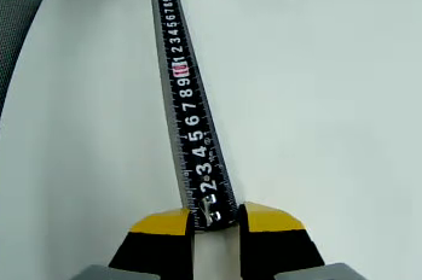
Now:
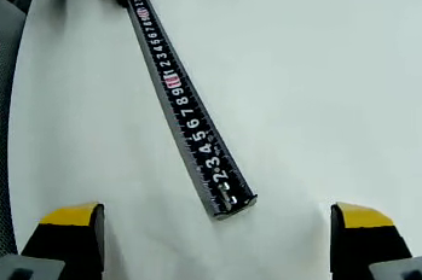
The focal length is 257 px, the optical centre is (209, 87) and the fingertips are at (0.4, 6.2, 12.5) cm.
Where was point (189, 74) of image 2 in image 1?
[199, 64]
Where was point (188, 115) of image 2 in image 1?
[188, 110]
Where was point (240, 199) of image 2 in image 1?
[224, 217]
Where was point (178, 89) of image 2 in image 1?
[184, 80]
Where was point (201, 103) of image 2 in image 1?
[205, 99]
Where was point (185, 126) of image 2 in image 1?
[183, 121]
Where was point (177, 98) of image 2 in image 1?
[181, 89]
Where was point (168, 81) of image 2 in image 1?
[176, 69]
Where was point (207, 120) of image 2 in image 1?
[208, 119]
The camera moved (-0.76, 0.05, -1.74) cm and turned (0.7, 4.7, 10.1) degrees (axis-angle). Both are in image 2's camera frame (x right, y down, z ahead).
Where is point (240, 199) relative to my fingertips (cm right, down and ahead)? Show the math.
Same point in image 1: (224, 217)
Lens distortion: too large to triangulate
Estimated depth ≈ 12.8 cm
Right of the camera ≈ 1.7 cm
Down from the camera ≈ 6.0 cm
Offset = (right, down, depth) - fingertips = (1.7, 6.0, 12.8) - (0.4, 6.2, 12.5) = (1.3, -0.2, 0.3) cm
Between the fingers? yes
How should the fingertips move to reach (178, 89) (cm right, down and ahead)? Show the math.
Same point in image 1: (184, 80)
Lens distortion: small
Corrected for the turn = (184, 80) rotated by (-0.7, -4.7, -10.1) degrees = (162, 89)
Shift in x = 162 - 178 = -16 px
Pixels from centre = 162 - 209 = -47 px
Depth = (focal length · move right - pixels from centre · move ahead) / shift = (257 · (-0.76) - (-47) · (-1.74)) / (-16) = (-195.32 - 81.78) / (-16) = -277.1 / (-16) = 17.3 cm
Right of the camera = (x - centre x) · depth / focal length = (178 - 209) · 17.3 / 257 = -2.1 cm
Down from the camera = (y - centre y) · depth / focal length = (89 - 87) · 17.3 / 257 = 0.1 cm
Offset = (right, down, depth) - fingertips = (-2.1, 0.1, 17.3) - (0.4, 6.2, 12.5) = (-2.5, -6.1, 4.8) cm
Between the fingers? no
